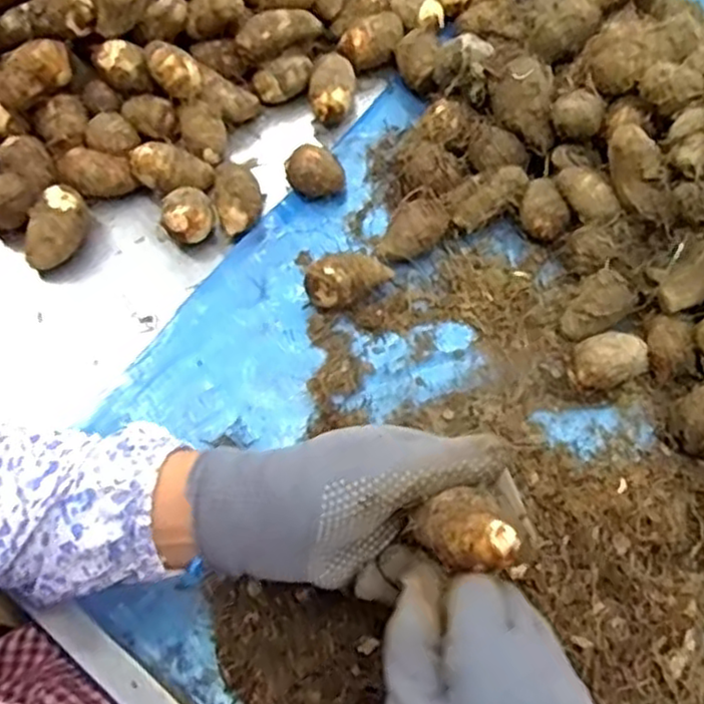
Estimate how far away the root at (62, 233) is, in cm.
51.6
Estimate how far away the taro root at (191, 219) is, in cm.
52.0
